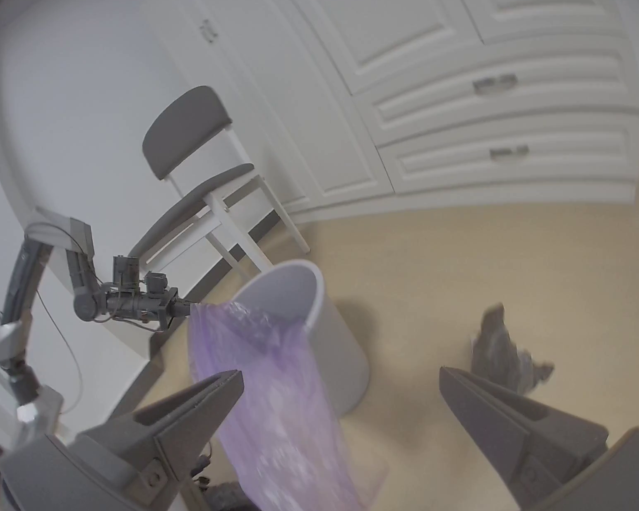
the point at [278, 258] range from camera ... 42.3 inches
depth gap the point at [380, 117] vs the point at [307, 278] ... 8.7 inches
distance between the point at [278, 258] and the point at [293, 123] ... 24.3 inches
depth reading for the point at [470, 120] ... 16.9 inches
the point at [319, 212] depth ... 43.6 inches
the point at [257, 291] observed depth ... 16.2 inches
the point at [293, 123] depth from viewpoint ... 30.8 inches
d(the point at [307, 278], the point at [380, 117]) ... 21.7 inches
